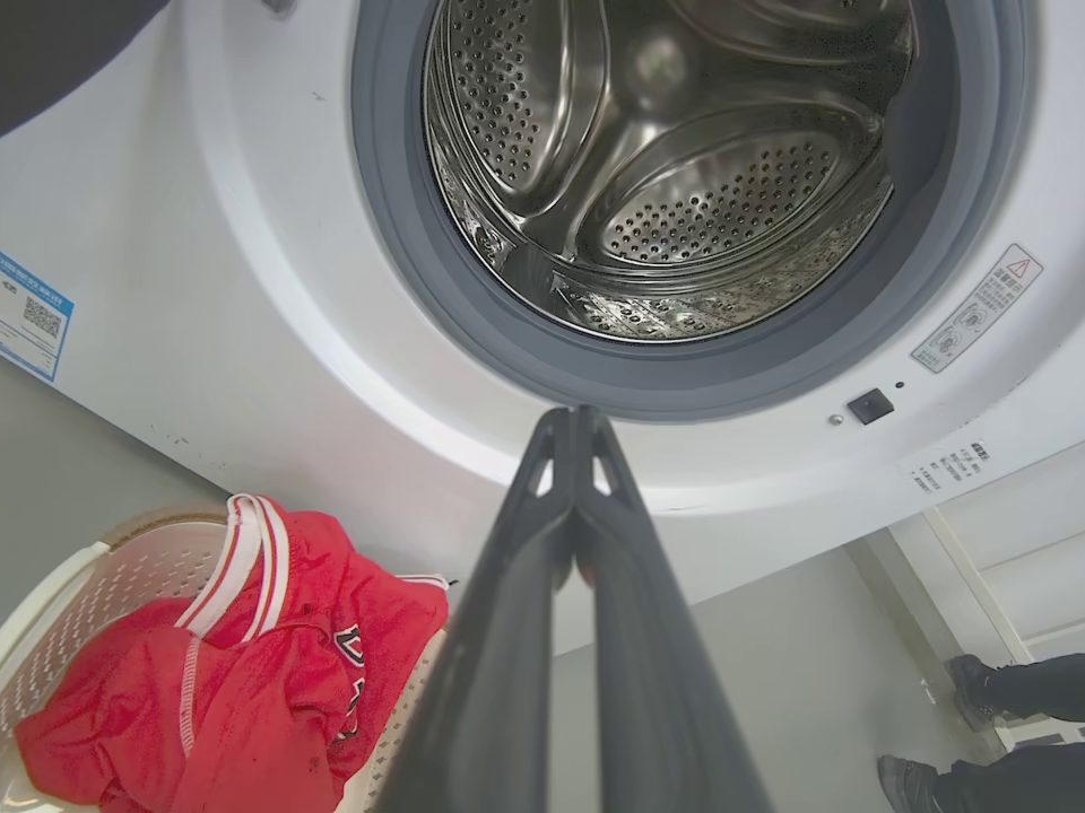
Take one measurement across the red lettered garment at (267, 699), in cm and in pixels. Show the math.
Actual span ≈ 19.9 cm
Edges: (124, 619), (368, 755)
Span in the image = √((368 - 124)² + (755 - 619)²) = 279 px
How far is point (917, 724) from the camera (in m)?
1.329
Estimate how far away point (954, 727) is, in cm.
148.4
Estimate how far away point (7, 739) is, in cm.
31.1
